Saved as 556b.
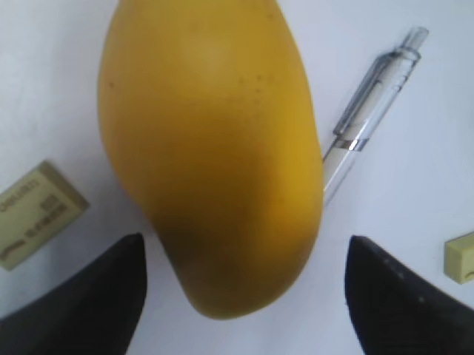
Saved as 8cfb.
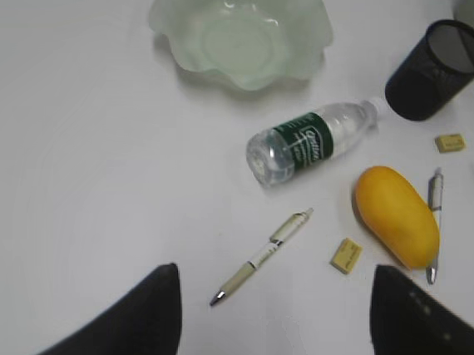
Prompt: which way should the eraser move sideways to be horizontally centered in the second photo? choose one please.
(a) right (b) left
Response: (b) left

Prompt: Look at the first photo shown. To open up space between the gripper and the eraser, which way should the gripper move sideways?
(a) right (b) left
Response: (a) right

